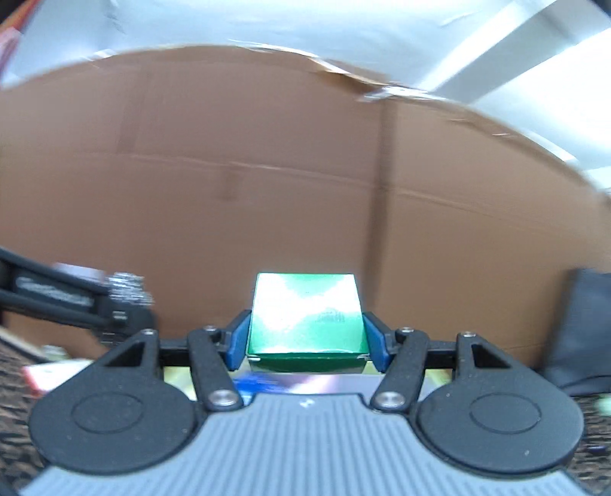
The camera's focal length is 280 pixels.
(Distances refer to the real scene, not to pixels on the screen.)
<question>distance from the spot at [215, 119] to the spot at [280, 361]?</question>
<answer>31 cm</answer>
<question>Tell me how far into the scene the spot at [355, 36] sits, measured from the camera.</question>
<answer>116 cm</answer>
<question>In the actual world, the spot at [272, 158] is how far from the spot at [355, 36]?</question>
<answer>144 cm</answer>
